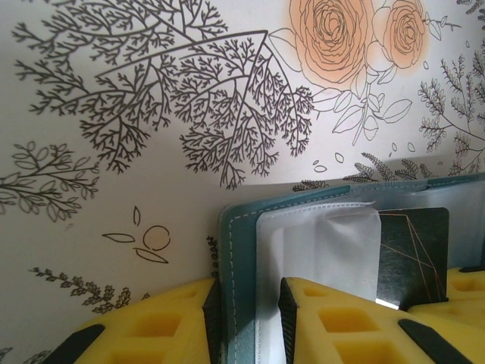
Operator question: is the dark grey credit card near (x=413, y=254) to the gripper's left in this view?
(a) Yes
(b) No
b
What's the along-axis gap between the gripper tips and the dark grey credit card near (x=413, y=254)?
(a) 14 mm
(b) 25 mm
b
